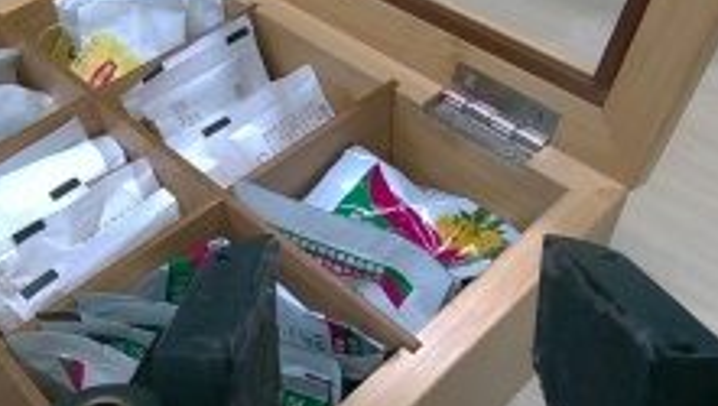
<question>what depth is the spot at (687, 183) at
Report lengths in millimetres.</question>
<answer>It's roughly 303 millimetres from the lens.</answer>
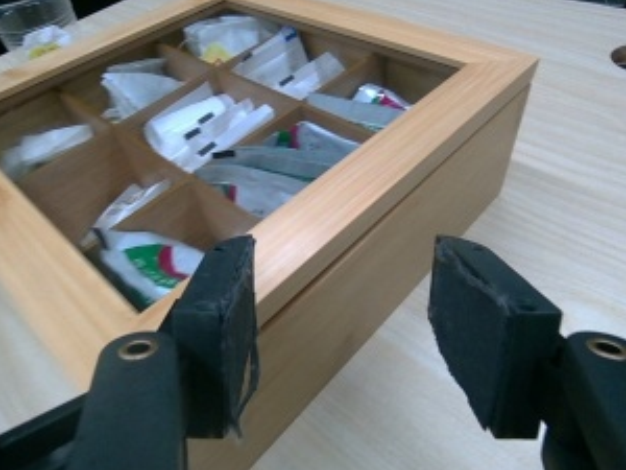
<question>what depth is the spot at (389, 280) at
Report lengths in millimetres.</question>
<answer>It's roughly 205 millimetres from the lens.</answer>
